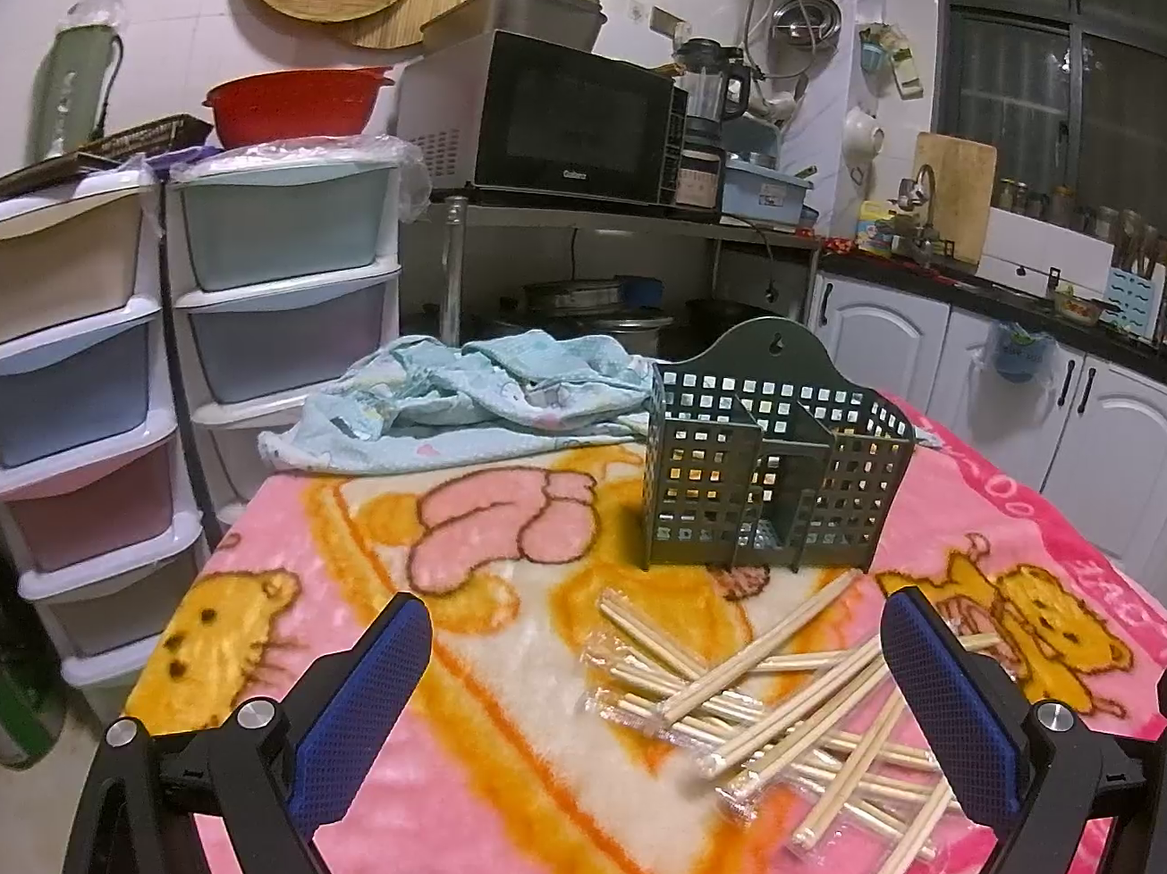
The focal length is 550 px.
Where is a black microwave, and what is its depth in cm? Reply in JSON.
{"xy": [511, 114], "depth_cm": 69.7}
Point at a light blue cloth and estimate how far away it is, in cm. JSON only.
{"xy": [422, 405], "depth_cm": 47.2}
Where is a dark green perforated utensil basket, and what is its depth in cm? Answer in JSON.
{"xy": [774, 461], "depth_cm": 36.3}
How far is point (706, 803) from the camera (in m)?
0.207
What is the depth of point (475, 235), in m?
1.117
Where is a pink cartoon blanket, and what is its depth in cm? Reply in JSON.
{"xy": [546, 857], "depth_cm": 17.4}
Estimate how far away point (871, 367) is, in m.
1.526
